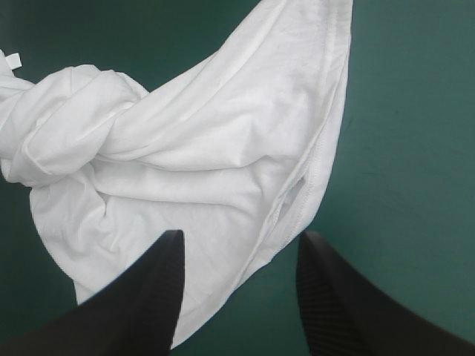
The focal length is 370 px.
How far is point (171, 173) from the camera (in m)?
0.311
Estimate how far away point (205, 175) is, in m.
0.305
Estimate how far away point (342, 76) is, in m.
0.307
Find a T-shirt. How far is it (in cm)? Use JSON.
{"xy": [201, 148], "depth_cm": 29.1}
